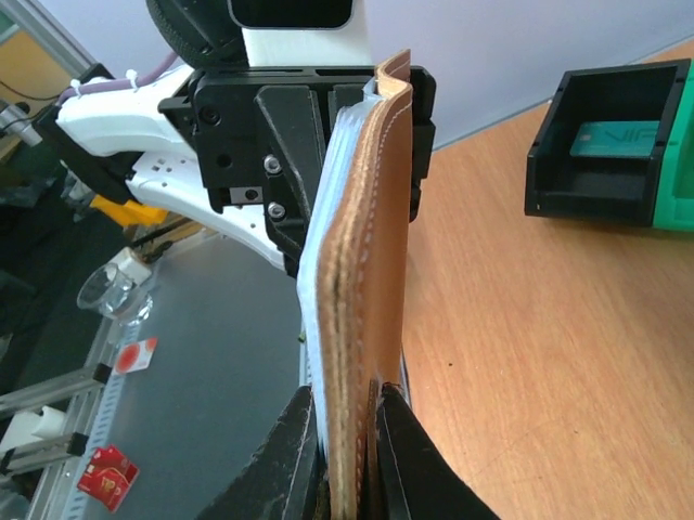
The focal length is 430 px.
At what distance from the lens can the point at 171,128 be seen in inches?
12.72

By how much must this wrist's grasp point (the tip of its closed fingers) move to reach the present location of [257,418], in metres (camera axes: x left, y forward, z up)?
(0.106, 0.422, -0.163)

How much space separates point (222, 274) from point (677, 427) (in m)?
0.620

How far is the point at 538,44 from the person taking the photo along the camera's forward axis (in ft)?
2.061

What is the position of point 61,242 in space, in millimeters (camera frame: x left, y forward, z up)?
(2386, 3564, 125)

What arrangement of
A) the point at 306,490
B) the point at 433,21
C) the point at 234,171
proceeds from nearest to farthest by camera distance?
1. the point at 306,490
2. the point at 234,171
3. the point at 433,21

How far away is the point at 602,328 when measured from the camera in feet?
1.294

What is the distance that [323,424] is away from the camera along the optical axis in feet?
0.238

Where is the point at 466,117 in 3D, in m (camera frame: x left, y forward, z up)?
(-0.207, 0.716, 0.235)

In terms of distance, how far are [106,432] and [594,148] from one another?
0.770 metres

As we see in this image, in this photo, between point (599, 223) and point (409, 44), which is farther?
point (409, 44)

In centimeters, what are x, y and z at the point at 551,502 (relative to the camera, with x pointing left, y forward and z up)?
(-16.6, 33.7, -19.6)

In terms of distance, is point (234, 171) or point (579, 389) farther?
point (579, 389)

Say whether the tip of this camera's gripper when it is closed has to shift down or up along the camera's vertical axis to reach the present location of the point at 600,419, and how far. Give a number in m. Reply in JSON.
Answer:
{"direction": "down", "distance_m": 0.103}

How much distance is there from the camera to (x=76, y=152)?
1.382ft

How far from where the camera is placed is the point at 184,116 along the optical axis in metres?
0.299

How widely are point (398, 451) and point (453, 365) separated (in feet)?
1.321

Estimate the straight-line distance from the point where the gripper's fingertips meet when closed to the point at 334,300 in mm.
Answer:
37

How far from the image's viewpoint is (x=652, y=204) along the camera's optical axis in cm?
39.3

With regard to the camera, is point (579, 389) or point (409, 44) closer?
point (579, 389)

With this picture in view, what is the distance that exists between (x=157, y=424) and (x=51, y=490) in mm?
204

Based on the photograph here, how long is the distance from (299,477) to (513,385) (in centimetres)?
39.3

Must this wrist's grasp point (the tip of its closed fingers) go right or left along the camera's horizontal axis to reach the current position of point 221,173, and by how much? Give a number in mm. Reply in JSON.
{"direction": "left", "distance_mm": 54}

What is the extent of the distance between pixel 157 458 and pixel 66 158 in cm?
38.8

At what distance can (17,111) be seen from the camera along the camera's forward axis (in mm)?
710

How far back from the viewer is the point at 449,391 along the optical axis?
1.408ft

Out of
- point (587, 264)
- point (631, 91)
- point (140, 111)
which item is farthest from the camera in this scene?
point (631, 91)
